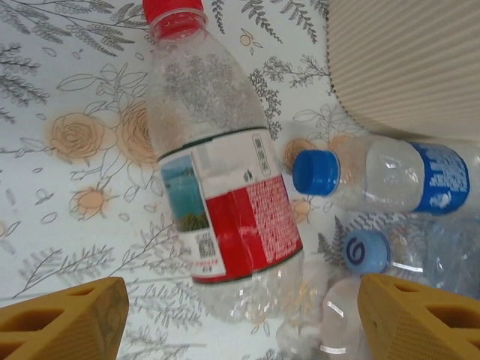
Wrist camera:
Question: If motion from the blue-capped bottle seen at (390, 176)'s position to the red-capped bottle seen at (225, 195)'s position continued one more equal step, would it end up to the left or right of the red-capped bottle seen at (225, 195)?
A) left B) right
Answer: A

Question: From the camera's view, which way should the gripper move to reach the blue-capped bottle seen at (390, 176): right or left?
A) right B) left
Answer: A

